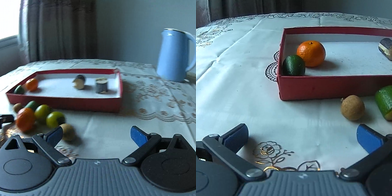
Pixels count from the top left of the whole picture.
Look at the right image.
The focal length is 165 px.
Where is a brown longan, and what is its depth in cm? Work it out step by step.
Pixel: (352, 107)
Edge pixels: (352, 95), (352, 121)
Span in pixels = 121 - 95 = 26 px
Physical span ≈ 2.6 cm
Depth = focal length × physical span / span in pixels = 165 × 2.6 / 26 = 16.5 cm
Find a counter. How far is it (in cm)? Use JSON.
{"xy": [197, 83], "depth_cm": 22.3}
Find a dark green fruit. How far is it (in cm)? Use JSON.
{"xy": [294, 65], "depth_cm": 20.3}
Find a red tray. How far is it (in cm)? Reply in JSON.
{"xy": [362, 87], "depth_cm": 18.1}
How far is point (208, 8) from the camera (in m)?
0.608
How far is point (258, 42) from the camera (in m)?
0.353
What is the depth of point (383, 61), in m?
0.270
